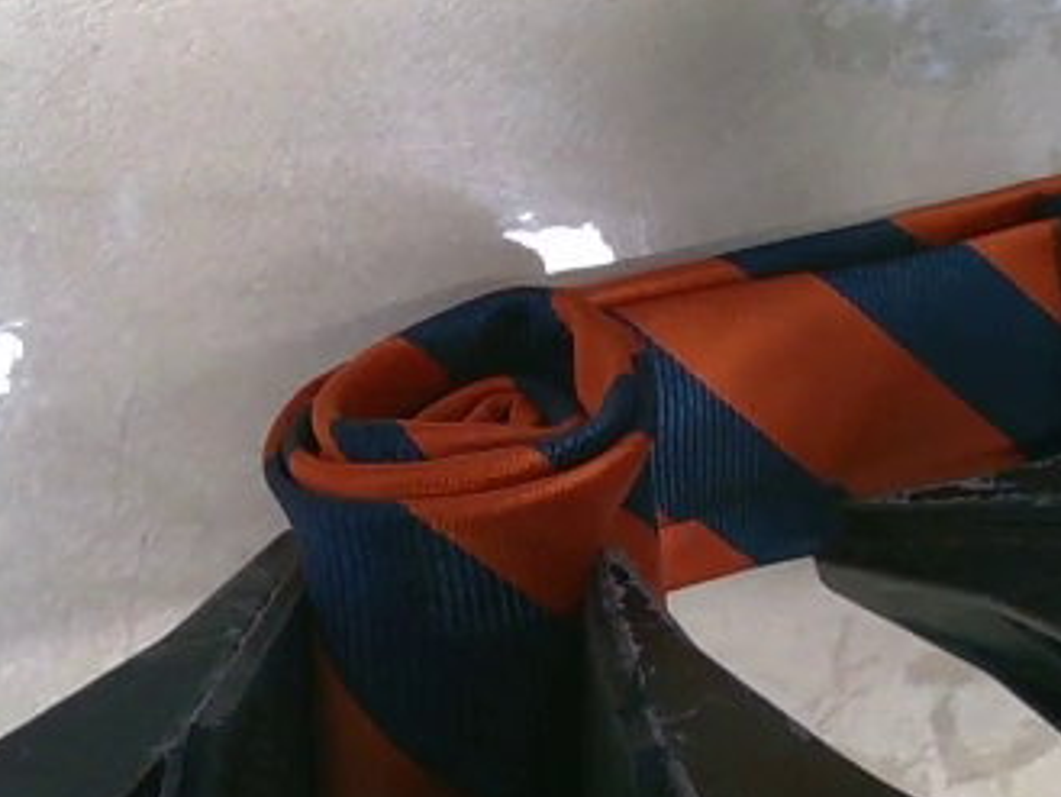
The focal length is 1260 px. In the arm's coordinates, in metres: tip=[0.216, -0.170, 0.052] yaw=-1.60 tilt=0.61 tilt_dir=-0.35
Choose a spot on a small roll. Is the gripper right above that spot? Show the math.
Small roll: at (469, 463)
Where the gripper would land: (451, 566)
Error right in the picture: about -0.002 m
Error up in the picture: about 0.021 m
Picture right, in the arm's axes = (cos(yaw), sin(yaw)) = (cos(-1.60), sin(-1.60)) = (-0.029, -1.000)
Picture up, in the arm's axes = (-sin(yaw), cos(yaw)) = (1.000, -0.029)
Move = error right * picture right + error up * picture up = -0.002 * (-0.029, -1.000) + 0.021 * (1.000, -0.029) = (0.021, 0.001) m
Target = tip + move = (0.216, -0.170) + (0.021, 0.001) = (0.237, -0.169) m
Distance to move = sqrt(0.021^2 + 0.001^2) = 0.021 m
Lined up (within 0.02 m)? 0.021 >= 0.02, so no
